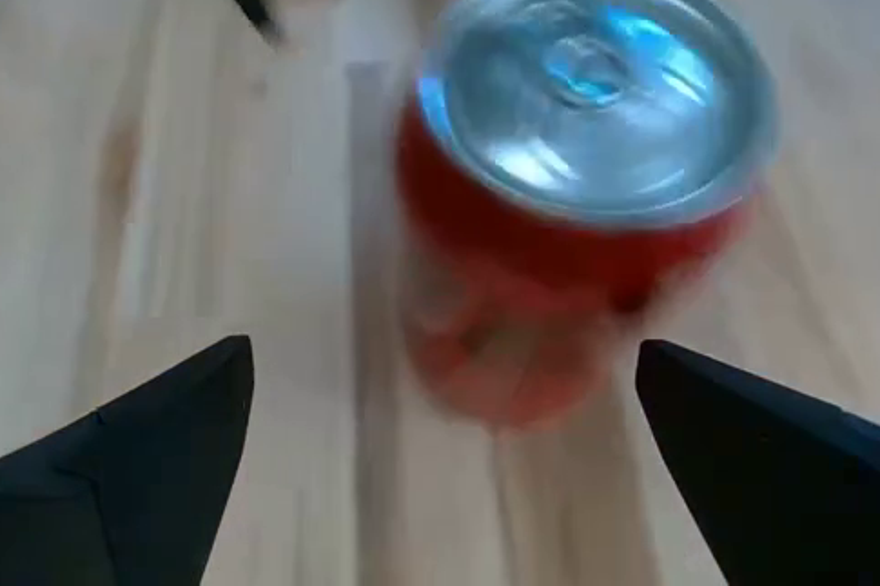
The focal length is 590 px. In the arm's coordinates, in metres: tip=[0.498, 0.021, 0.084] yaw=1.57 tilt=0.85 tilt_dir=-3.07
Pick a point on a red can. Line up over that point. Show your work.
Red can: pixel (585, 131)
Going straight down, the gripper lands at: (462, 447)
Gap right in the image ≈ 0.020 m
Gap up in the image ≈ 0.025 m
Image right, in the arm's axes = (cos(yaw), sin(yaw)) = (cos(1.57), sin(1.57)) = (0.001, 1.000)
Image up, in the arm's axes = (-sin(yaw), cos(yaw)) = (-1.000, 0.001)
Move = gap right · image right + gap up · image up = 0.020 · (0.001, 1.000) + 0.025 · (-1.000, 0.001) = (-0.025, 0.020) m
Goal = tip + move = (0.498, 0.021) + (-0.025, 0.020) = (0.473, 0.041) m
Distance to move = √((-0.025)² + 0.020²) = 0.032 m
Lined up already (within 0.02 m)? 0.032 ≥ 0.02, so no
